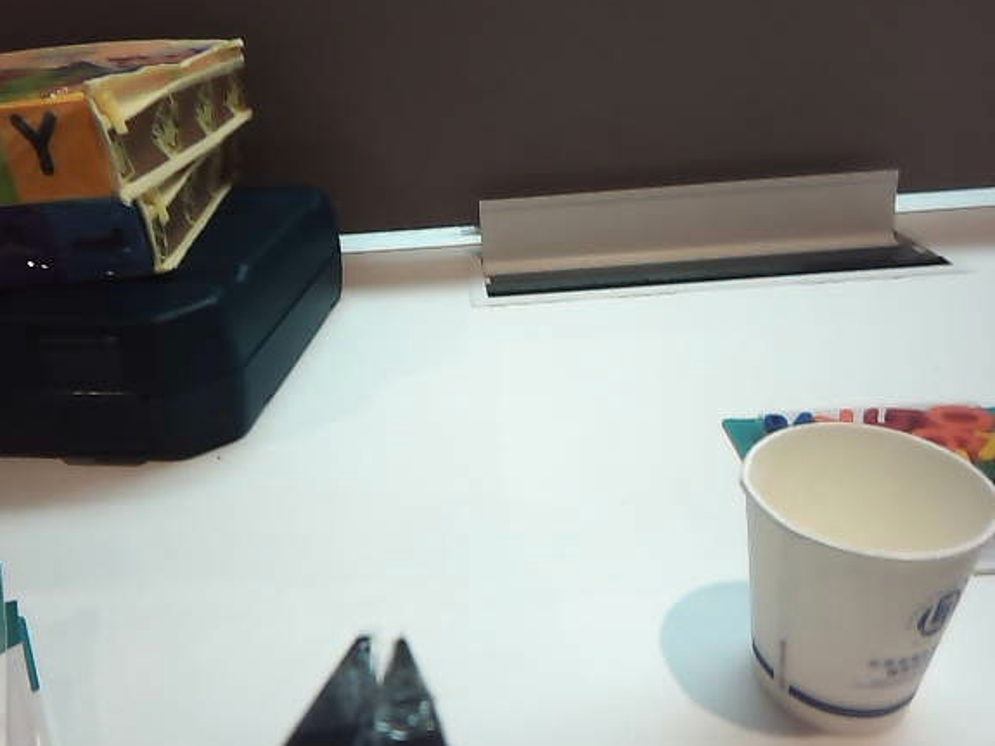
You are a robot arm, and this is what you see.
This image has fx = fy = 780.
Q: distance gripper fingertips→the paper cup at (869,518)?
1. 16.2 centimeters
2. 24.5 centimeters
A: 2.
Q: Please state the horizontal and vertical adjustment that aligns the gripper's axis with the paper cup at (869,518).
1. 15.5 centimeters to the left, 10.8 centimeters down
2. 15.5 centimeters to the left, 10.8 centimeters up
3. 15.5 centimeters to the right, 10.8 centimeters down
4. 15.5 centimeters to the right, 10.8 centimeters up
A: 3.
